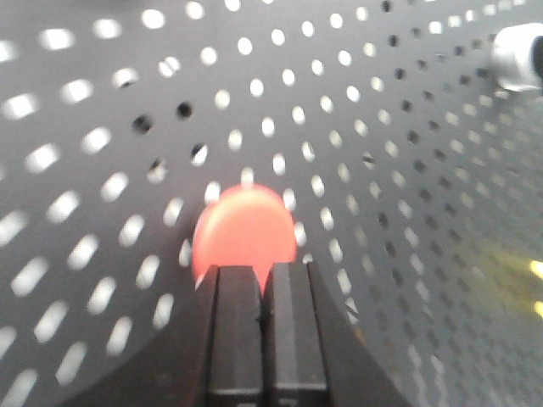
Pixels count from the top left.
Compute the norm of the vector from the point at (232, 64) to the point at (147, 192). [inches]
2.3 inches

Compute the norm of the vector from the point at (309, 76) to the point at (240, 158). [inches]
1.8 inches

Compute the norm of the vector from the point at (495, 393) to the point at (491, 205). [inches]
4.9 inches

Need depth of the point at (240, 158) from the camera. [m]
0.165 metres

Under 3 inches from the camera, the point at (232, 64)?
No

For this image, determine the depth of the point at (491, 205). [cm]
25.3 centimetres

